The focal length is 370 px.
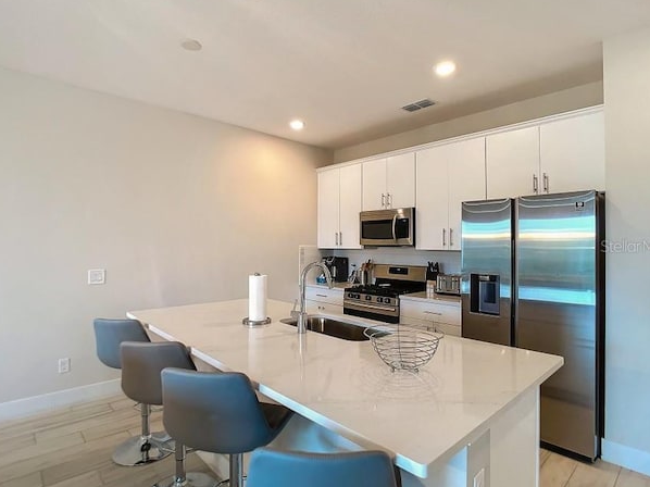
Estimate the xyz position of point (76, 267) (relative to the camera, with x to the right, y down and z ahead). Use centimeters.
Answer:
(-218, 22, 327)

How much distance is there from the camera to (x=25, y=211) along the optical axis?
3.04 metres

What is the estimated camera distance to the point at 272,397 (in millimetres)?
1279

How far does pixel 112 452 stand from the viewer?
248cm

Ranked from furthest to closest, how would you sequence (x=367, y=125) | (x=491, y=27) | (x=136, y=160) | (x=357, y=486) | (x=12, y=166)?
(x=367, y=125)
(x=136, y=160)
(x=12, y=166)
(x=491, y=27)
(x=357, y=486)

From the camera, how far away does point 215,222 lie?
4127 mm

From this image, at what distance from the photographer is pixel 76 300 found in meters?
3.28

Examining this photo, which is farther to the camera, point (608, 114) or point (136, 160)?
point (136, 160)

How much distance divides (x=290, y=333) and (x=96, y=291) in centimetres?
228

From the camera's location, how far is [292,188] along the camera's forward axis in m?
4.88

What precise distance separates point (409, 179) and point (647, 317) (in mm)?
2317

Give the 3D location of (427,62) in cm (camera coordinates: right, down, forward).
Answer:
(76, -135, 279)

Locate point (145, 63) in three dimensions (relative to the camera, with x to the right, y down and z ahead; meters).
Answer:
(-1.36, -1.36, 2.83)

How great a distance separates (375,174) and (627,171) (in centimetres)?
239

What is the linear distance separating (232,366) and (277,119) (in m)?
3.12

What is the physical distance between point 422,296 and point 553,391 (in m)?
1.43

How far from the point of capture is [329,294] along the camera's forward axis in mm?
4531

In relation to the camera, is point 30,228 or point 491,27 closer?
point 491,27

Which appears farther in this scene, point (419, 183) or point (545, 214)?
point (419, 183)

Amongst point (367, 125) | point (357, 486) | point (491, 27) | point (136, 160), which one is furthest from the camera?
point (367, 125)

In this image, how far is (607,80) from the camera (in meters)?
2.48

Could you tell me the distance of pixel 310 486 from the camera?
2.85ft

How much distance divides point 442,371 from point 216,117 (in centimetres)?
356
